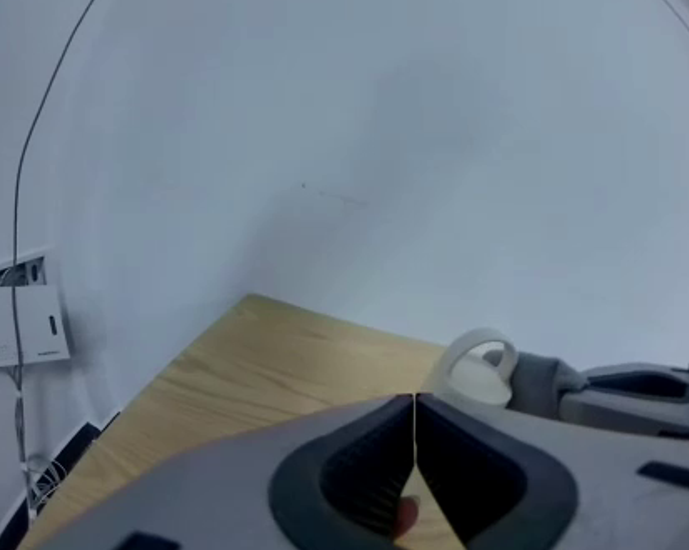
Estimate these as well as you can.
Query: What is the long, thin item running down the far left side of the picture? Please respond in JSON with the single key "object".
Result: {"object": "cable"}
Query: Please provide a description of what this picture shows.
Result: The picture shows a dark-tipped gripper in front of a wooden table against a white wall, with a white cup near a grey device on the right and a cable and a white box on the left.
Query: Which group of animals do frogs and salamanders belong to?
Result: Amphibians
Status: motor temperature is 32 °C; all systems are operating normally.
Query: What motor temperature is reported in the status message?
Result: The reported motor temperature is 32 °C.
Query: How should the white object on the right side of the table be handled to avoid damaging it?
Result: It should be gripped gently but securely and set down softly on a stable surface.
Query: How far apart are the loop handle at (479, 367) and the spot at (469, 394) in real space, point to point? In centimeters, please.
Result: ~2.2cm
